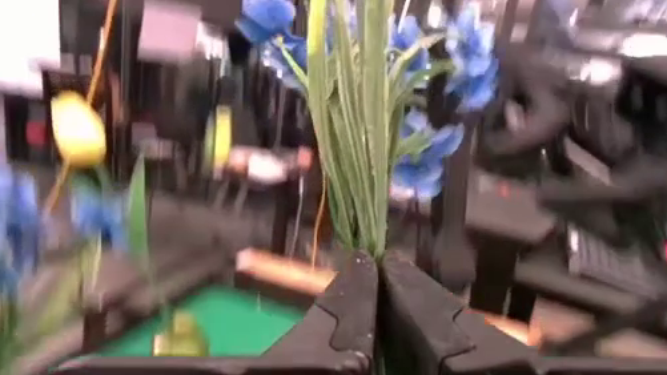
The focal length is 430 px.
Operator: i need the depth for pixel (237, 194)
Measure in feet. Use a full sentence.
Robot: From the viewpoint of this photo, pixel (237, 194) is 11.4 ft away.
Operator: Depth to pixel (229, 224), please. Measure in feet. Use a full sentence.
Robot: Pixel (229, 224) has a depth from the camera of 11.1 ft.
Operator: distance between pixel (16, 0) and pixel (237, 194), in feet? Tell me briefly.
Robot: Straight-line distance, pixel (16, 0) to pixel (237, 194): 7.1 ft.
